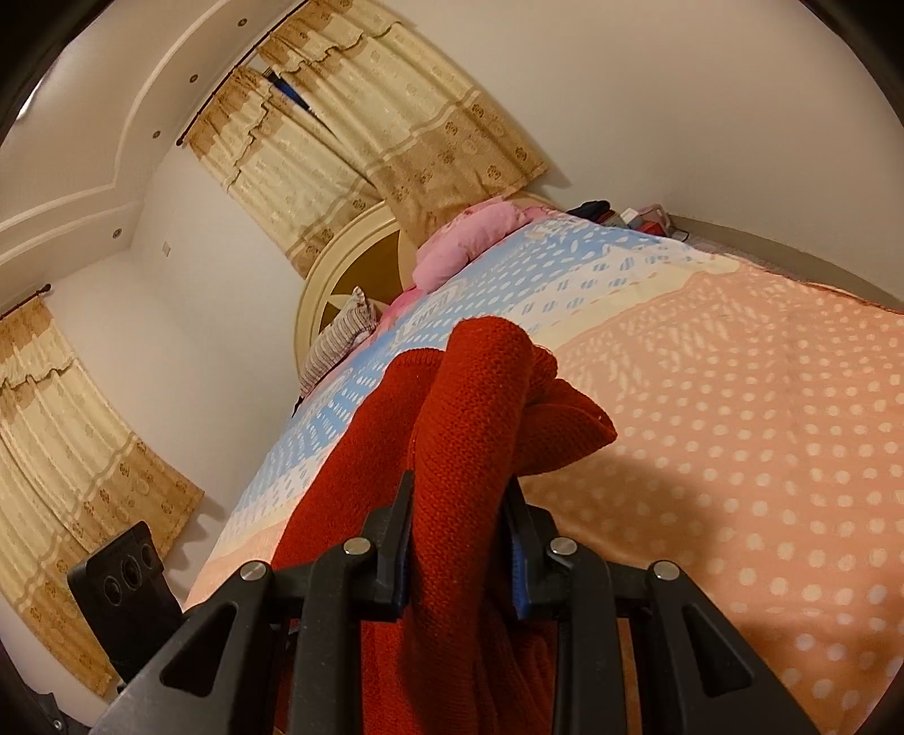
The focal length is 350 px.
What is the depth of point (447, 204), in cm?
162.4
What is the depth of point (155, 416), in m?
1.59
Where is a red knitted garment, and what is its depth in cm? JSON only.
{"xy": [481, 411], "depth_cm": 9.9}
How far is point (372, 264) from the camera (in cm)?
183.3
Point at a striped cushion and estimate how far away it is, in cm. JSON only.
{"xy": [356, 320], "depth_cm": 178.2}
